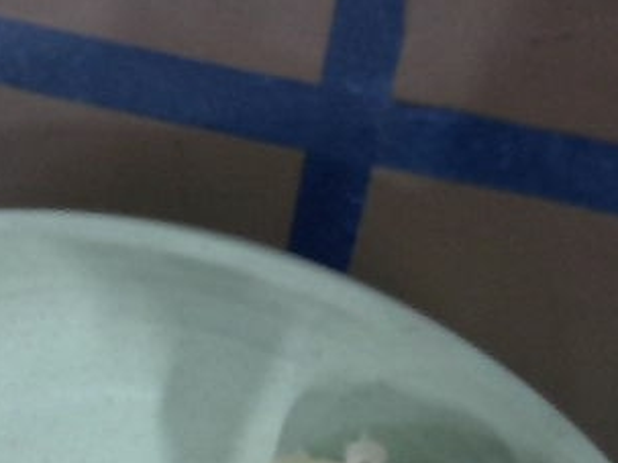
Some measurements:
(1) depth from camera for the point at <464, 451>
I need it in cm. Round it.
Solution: It's about 15 centimetres away.
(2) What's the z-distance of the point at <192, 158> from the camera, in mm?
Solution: Approximately 140 millimetres.
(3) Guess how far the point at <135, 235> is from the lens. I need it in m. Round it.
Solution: Somewhere near 0.12 metres.
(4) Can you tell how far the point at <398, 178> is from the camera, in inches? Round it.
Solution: 5 inches from the camera.
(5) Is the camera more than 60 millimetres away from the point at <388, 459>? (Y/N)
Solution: Y
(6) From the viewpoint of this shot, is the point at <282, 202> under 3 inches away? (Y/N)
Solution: N
